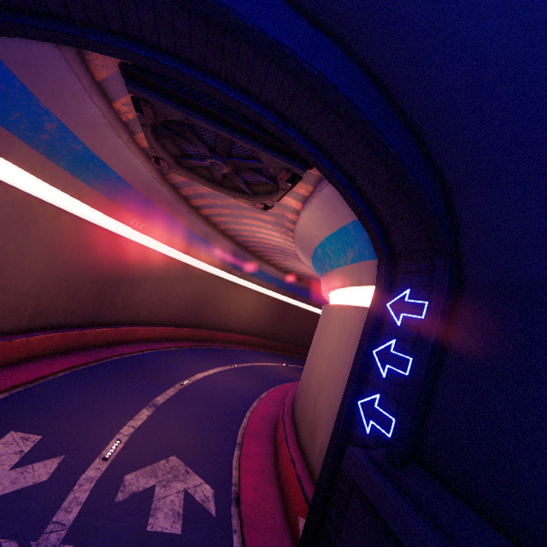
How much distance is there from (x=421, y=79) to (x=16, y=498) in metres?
13.2

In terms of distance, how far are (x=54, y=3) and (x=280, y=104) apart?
5045 millimetres

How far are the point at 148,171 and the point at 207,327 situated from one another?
72.9 feet

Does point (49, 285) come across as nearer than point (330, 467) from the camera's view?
No

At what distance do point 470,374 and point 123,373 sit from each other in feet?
56.9

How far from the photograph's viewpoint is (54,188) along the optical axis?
12836mm

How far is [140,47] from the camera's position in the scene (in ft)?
21.0

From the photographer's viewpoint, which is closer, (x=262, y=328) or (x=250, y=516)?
(x=250, y=516)

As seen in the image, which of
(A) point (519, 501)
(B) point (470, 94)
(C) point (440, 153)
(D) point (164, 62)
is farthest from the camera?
(D) point (164, 62)

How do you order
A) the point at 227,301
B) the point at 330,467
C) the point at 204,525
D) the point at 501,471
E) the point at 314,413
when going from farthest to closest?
1. the point at 227,301
2. the point at 314,413
3. the point at 204,525
4. the point at 330,467
5. the point at 501,471

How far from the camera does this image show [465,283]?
5.93 metres

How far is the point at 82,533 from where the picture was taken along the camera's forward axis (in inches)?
262

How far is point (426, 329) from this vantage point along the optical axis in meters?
6.09

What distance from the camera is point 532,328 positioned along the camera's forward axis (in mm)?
4516

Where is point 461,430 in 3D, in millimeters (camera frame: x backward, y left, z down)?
(-4984, -3419, 2858)

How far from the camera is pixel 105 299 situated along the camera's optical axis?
62.2ft

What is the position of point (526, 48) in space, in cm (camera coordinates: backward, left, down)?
(-374, -347, -308)

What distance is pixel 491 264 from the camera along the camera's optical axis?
5.37 metres

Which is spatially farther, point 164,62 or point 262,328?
point 262,328

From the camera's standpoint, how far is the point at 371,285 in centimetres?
973

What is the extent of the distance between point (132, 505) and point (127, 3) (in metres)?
12.4

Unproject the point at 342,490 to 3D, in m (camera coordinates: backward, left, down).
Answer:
(-7.05, -1.77, 5.59)

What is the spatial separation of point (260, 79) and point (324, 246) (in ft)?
27.4
